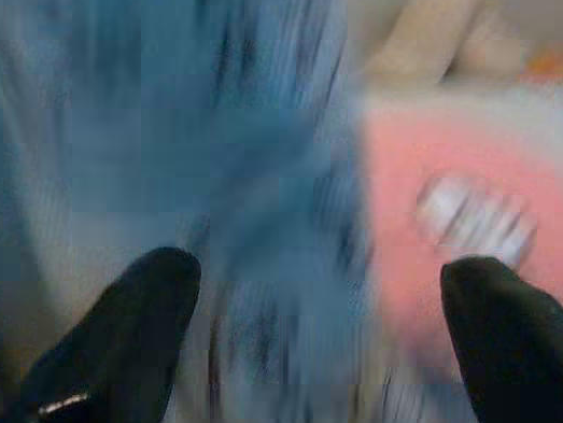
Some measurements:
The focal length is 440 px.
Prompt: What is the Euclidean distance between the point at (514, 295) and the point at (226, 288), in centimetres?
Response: They're about 7.0 centimetres apart.

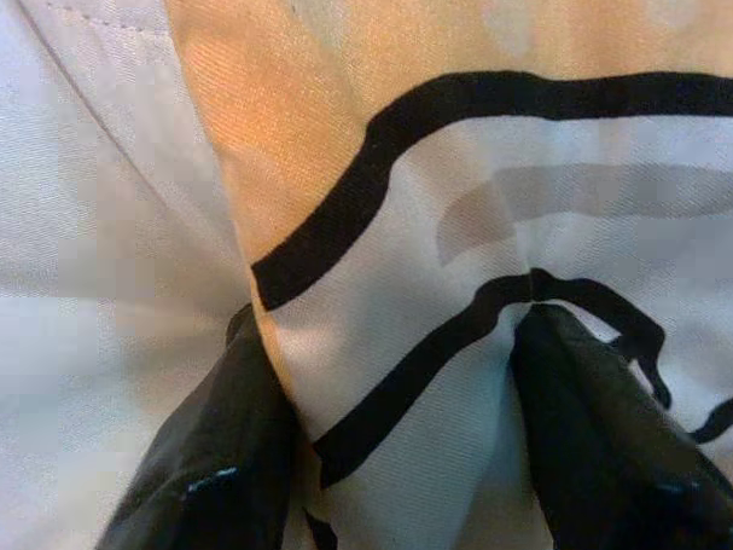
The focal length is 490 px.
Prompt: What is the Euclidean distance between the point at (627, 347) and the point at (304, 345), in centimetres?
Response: They're about 6.3 centimetres apart.

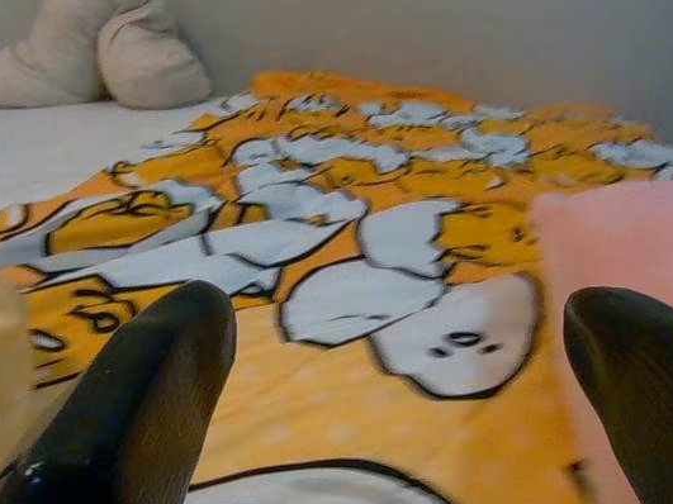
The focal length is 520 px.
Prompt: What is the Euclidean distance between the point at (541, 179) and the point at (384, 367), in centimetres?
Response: They're about 43.1 centimetres apart.

